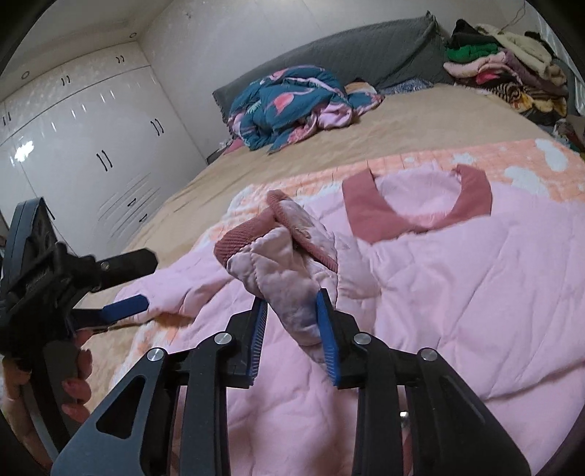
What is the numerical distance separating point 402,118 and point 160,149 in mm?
2489

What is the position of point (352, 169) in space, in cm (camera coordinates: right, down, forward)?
(14.0, -16.3, 48.4)

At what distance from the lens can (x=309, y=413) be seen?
137mm

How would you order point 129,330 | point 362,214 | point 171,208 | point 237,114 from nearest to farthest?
point 362,214
point 129,330
point 171,208
point 237,114

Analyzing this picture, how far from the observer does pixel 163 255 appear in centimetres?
60.8

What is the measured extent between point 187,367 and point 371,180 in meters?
0.34

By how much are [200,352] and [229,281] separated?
0.795 feet

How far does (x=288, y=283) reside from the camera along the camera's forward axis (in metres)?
0.11

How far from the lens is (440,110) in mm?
632

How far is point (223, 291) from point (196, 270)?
85 millimetres

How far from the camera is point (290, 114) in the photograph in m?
0.94

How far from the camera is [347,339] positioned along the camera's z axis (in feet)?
0.25

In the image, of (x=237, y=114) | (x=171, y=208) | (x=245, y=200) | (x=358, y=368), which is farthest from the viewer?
(x=237, y=114)

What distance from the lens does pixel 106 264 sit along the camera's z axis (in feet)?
0.32

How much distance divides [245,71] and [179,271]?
221.5 centimetres

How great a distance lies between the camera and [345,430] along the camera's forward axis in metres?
0.12

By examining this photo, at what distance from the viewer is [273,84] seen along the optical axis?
3.684ft

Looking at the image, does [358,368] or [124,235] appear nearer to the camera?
[358,368]

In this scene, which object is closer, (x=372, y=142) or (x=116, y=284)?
(x=116, y=284)

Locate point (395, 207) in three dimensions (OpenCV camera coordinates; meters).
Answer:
(0.147, -0.047, 0.292)

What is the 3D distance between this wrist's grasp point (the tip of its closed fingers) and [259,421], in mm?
121

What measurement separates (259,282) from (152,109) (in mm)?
2940

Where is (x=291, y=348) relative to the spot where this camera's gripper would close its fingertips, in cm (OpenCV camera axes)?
(-0.1, 6.5, 6.7)

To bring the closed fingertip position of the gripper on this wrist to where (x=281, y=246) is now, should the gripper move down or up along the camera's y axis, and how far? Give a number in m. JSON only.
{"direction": "up", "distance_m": 0.033}

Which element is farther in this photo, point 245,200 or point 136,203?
point 136,203

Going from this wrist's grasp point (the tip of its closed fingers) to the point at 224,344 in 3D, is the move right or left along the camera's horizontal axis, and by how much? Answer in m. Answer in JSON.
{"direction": "left", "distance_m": 0.025}

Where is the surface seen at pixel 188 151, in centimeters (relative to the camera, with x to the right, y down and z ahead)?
(-131.8, -114.3, 249.8)
